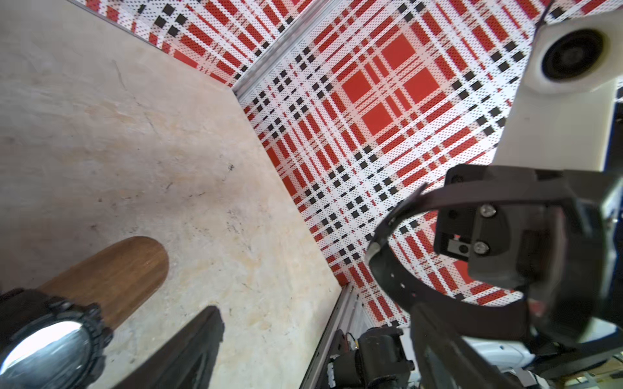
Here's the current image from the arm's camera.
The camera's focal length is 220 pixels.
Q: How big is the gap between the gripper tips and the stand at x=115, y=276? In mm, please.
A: 165 mm.
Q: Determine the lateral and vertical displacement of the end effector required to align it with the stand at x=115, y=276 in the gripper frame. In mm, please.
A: 150 mm to the left, 38 mm down.
